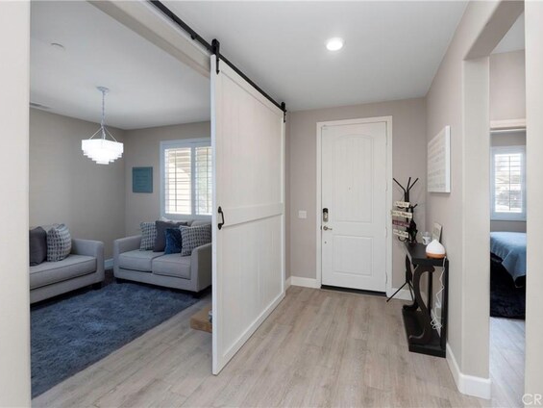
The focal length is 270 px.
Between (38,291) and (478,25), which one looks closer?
(478,25)

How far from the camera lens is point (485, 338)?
171 cm

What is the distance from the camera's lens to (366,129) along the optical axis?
11.3ft

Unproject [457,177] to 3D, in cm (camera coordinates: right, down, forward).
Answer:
(131, -19, 183)

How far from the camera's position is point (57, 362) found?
214 centimetres

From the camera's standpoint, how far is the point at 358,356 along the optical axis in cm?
217

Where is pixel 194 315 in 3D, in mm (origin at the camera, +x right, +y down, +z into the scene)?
(-828, 1198, 2894)

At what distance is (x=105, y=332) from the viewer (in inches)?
102

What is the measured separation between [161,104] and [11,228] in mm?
3291

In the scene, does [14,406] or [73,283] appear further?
[73,283]

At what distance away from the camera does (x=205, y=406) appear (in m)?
1.68

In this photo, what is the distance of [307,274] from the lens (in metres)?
3.79

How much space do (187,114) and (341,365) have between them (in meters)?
3.95

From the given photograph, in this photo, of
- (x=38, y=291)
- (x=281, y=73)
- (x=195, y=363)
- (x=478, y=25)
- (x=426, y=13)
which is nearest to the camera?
(x=478, y=25)

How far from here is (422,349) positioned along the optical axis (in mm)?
2189

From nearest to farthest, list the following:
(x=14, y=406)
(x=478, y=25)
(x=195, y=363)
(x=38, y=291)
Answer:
(x=14, y=406) → (x=478, y=25) → (x=195, y=363) → (x=38, y=291)

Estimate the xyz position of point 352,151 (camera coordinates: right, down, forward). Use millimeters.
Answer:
(1080, -700, 3525)

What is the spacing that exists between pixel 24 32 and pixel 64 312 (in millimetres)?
3131

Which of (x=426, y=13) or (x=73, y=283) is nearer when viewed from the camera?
(x=426, y=13)

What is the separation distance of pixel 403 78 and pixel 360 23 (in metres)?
1.11

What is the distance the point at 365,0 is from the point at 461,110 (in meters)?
0.93

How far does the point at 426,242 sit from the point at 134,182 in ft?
16.6

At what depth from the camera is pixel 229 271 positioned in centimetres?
218
